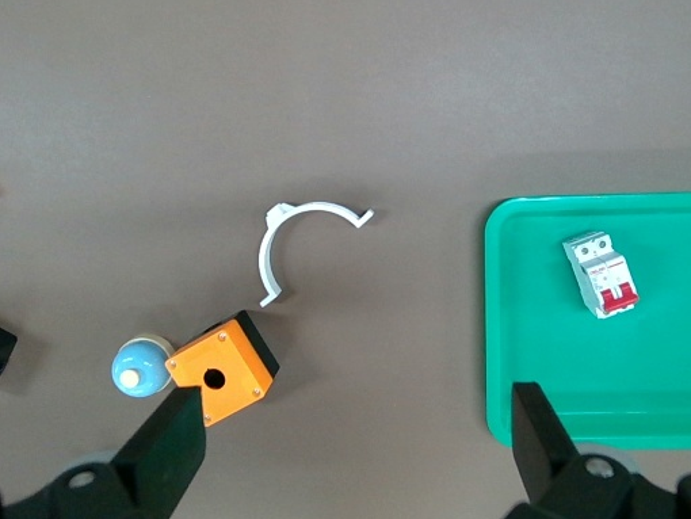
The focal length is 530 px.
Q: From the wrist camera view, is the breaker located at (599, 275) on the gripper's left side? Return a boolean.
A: False
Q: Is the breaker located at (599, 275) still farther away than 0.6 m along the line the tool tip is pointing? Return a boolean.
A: False
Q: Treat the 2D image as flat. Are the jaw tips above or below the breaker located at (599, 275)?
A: Below
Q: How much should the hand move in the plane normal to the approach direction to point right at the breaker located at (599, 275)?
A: 0.204 m to the right / 0.044 m down
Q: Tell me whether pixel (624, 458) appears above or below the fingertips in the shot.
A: Below
